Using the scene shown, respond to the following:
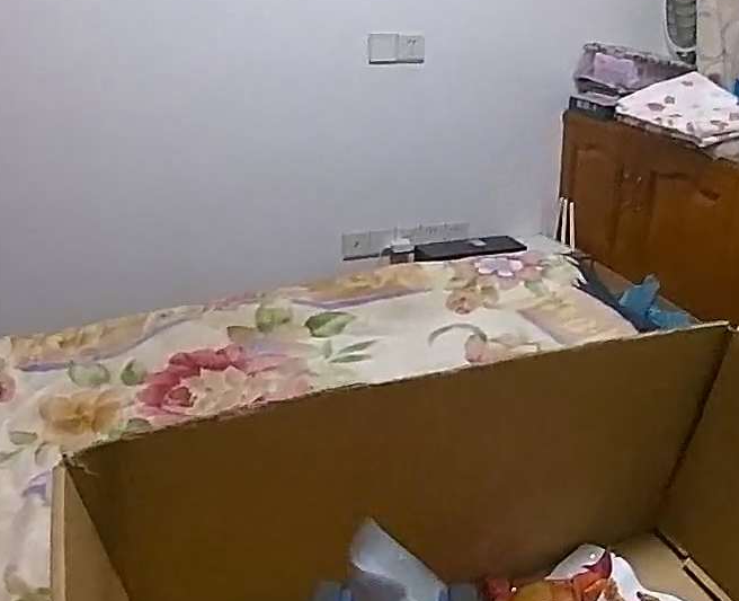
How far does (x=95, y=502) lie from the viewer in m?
0.223

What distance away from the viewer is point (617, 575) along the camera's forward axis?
292 millimetres

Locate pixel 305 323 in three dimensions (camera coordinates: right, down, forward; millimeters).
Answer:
(-111, 38, 1216)

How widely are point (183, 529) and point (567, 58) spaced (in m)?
2.176

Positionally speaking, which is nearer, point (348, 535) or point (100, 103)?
point (348, 535)

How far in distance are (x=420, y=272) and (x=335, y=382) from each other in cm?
41.3

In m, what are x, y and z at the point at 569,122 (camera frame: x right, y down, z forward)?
(0.635, -0.596, 2.145)

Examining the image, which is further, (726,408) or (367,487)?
(726,408)

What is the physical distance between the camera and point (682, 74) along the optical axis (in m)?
1.861

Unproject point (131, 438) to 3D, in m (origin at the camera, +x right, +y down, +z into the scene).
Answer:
(-0.082, 0.045, 0.223)

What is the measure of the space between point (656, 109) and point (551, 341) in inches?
37.33

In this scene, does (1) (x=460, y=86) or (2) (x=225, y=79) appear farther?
(1) (x=460, y=86)

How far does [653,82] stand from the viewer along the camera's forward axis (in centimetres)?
185.7

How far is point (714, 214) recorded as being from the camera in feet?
5.289

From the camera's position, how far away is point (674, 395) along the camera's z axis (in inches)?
12.12

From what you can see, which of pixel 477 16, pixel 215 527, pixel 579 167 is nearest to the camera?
pixel 215 527

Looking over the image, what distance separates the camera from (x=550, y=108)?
2.163 metres

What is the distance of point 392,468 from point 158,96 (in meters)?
1.709

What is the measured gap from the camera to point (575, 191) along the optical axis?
219.2 cm

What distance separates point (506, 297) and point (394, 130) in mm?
902

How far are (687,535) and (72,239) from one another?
181.0 centimetres

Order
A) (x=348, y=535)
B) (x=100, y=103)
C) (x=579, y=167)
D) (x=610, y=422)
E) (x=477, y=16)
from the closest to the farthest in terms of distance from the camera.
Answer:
(x=348, y=535)
(x=610, y=422)
(x=100, y=103)
(x=477, y=16)
(x=579, y=167)

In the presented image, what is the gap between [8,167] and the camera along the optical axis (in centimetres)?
166.4
